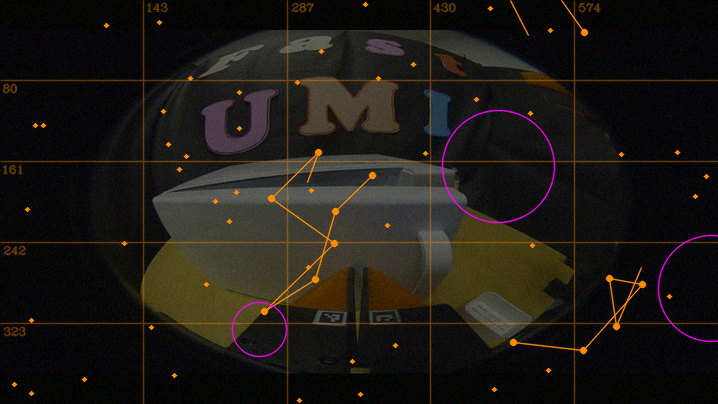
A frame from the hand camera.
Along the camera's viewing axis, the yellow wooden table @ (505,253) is 32.7 centimetres out.
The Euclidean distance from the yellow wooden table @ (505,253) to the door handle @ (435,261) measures 37.2 centimetres.
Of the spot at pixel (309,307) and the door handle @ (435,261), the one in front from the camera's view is the spot at pixel (309,307).
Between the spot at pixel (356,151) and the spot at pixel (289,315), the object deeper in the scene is the spot at pixel (356,151).
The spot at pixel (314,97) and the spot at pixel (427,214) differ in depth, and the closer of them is the spot at pixel (427,214).
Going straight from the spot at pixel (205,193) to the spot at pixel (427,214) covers 20.9 centimetres.
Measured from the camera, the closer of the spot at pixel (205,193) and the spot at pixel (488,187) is the spot at pixel (205,193).
